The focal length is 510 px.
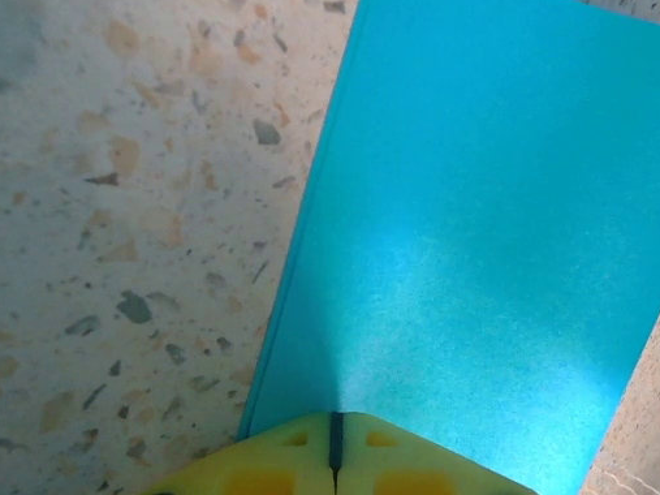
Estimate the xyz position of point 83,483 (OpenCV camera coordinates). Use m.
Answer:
(-0.032, 0.031, 0.065)

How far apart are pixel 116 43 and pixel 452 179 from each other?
0.054 meters

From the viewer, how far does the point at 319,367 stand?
0.272 ft

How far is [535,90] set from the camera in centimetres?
8.5

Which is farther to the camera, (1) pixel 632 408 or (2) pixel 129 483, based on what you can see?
(1) pixel 632 408

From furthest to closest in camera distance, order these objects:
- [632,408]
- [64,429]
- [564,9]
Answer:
[632,408], [564,9], [64,429]

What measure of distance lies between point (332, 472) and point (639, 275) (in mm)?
78

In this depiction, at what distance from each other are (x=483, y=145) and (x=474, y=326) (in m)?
0.035

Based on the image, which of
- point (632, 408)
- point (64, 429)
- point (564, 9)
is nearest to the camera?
point (64, 429)

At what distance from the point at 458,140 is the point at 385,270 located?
24 mm

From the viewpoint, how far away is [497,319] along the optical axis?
0.326 ft

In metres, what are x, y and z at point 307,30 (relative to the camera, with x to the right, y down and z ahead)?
(-0.003, -0.026, 0.062)

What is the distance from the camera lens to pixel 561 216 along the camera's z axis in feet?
0.314

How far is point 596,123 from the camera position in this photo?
0.297 feet

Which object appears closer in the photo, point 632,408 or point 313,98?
point 313,98

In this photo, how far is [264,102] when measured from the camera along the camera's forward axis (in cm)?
6.2

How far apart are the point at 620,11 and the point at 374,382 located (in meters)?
0.092

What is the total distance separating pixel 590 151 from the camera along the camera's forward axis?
92 millimetres

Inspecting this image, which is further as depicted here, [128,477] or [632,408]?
[632,408]

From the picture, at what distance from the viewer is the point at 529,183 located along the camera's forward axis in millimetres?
91

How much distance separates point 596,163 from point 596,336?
1.52 inches

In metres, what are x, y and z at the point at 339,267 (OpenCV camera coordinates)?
(0.001, 0.003, 0.078)

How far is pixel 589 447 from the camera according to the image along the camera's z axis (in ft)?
0.398
